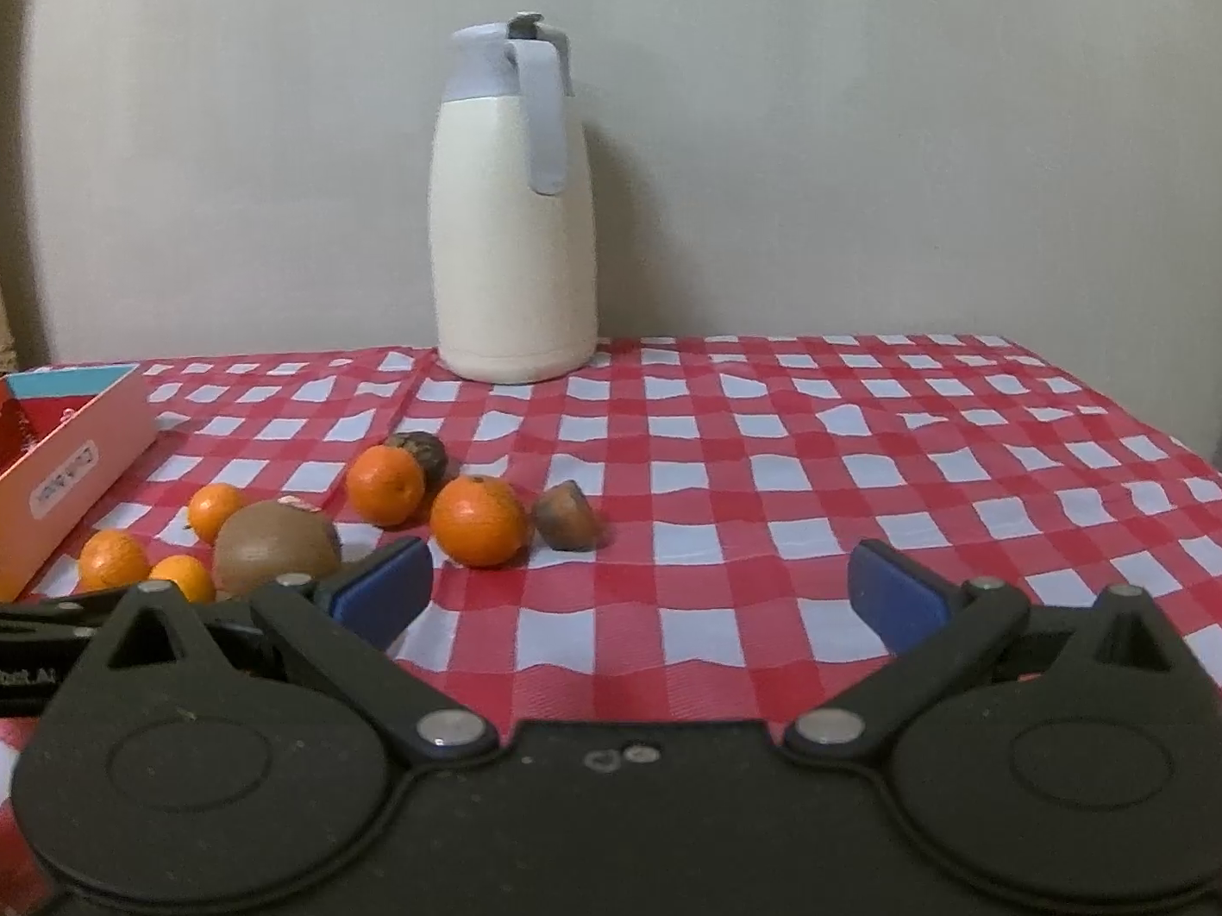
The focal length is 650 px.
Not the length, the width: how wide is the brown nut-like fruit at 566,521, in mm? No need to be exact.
26 millimeters wide.
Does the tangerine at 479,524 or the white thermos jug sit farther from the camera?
The farther one is the white thermos jug.
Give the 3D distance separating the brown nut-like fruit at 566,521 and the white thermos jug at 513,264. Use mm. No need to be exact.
approx 226 millimeters
